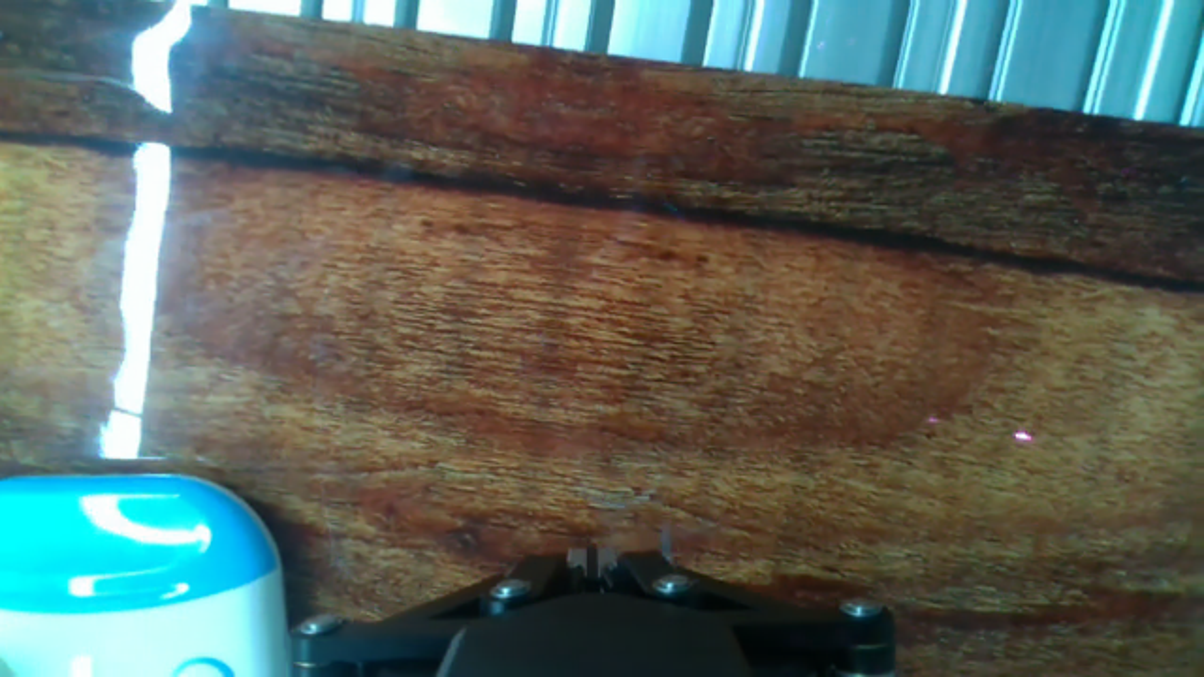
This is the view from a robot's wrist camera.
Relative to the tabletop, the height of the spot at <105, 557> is 1 inch.
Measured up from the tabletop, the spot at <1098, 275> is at 0 inches.
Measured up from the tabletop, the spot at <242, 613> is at 1 inch.
